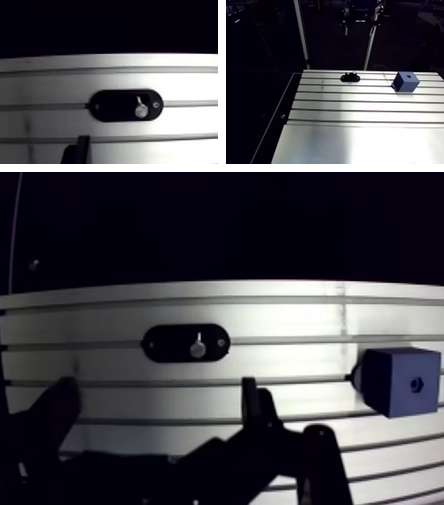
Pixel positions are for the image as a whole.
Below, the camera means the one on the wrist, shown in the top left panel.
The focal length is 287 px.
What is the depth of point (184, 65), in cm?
40.9
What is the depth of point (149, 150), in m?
0.420
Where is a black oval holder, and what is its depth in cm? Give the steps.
Pixel: (109, 106)
Endpoints: (86, 105), (163, 105)
Size in pixels = 163 - 86 = 77 px
Real size: about 10.9 cm
Distance from the camera = focal length * real size / size in pixels = 287 * 10.9 / 77 = 40.6 cm
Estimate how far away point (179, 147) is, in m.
0.420
